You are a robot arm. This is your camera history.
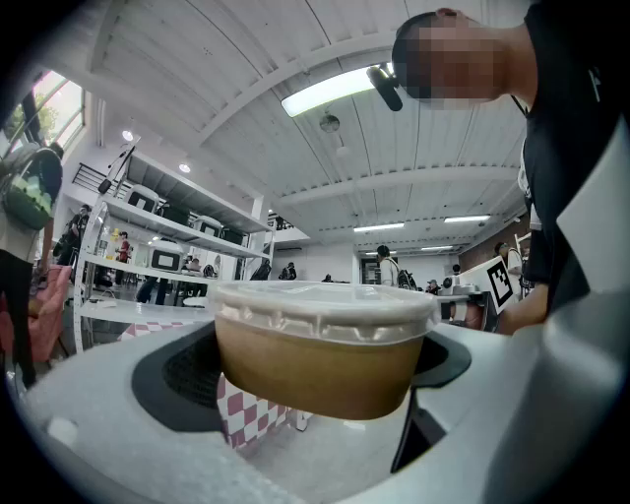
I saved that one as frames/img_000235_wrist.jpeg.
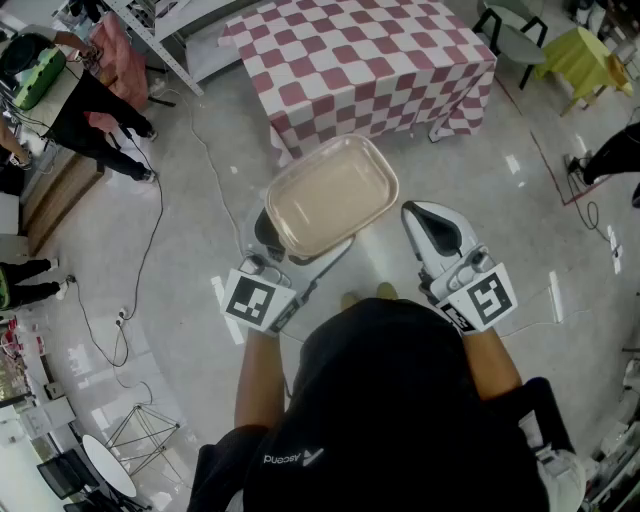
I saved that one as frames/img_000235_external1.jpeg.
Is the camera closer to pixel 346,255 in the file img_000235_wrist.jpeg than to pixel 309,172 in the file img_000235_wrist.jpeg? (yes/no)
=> no
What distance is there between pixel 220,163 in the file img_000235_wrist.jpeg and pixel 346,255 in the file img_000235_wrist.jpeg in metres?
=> I'd say 5.48 m.
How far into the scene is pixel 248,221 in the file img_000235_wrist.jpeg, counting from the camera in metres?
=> The depth is 2.15 m.
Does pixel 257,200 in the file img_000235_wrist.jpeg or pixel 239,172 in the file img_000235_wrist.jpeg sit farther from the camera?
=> Pixel 257,200 in the file img_000235_wrist.jpeg is further away.
